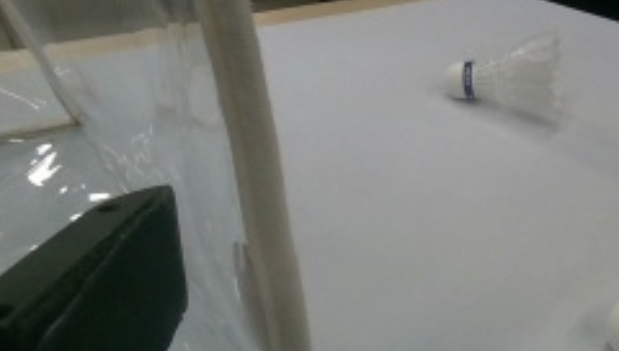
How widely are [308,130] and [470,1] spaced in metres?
0.377

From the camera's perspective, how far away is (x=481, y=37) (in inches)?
20.01

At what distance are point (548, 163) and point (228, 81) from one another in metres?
0.252

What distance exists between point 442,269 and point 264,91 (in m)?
0.146

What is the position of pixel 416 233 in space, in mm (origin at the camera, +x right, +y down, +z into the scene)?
(50, 27, 254)

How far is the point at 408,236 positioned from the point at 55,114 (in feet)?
0.728

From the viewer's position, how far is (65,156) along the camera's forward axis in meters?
0.308

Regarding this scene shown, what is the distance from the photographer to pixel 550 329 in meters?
0.204

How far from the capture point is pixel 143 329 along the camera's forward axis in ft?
0.262

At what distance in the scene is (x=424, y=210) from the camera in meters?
0.270

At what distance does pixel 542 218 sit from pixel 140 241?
23.1 cm

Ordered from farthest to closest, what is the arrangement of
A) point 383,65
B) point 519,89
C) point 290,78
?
point 383,65, point 290,78, point 519,89

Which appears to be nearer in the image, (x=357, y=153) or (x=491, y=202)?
(x=491, y=202)

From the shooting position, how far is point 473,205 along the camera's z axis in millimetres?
275

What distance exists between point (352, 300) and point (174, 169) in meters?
0.129

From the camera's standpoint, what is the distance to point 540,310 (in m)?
0.212

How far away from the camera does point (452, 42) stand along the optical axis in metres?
0.496

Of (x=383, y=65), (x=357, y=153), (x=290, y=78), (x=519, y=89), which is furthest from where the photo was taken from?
(x=383, y=65)

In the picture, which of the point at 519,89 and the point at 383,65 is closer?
the point at 519,89

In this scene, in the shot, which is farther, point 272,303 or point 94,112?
point 94,112

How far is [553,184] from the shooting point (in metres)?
0.291

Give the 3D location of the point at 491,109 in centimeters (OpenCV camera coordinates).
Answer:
(12.5, -4.5, 37.1)

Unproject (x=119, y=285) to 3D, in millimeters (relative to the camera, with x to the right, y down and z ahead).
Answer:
(-24, 14, 75)
